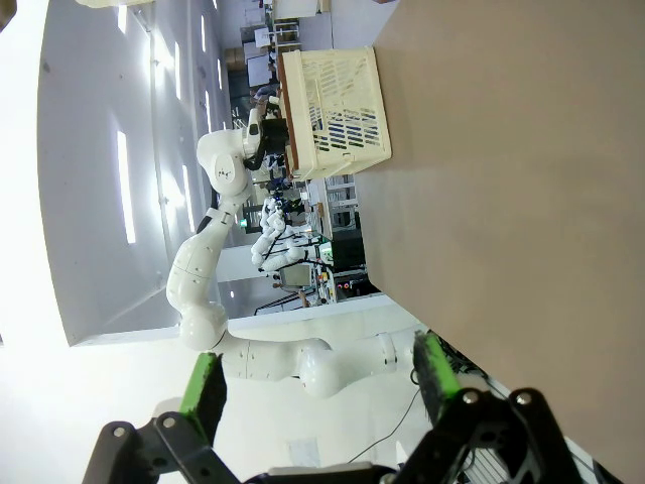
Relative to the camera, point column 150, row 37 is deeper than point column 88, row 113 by 1.35 meters.
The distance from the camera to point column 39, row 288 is 1.76 meters.
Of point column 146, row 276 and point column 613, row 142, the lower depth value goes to point column 613, row 142.
